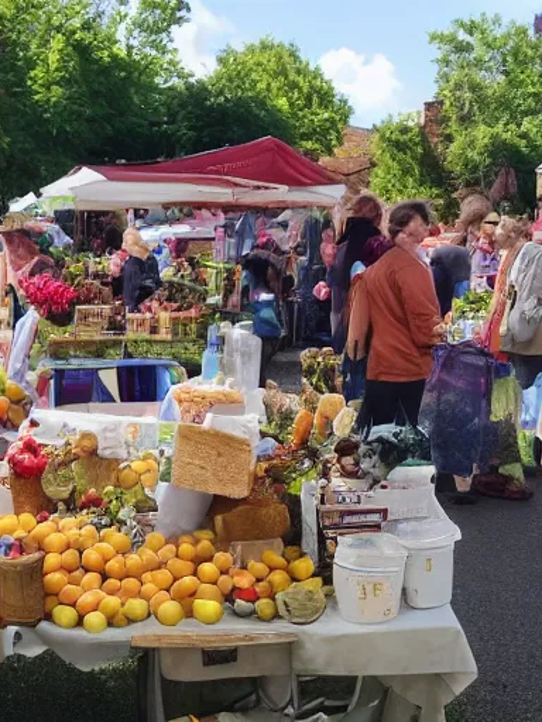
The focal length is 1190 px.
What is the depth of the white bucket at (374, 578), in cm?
328.7
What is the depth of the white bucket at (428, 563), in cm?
339.6
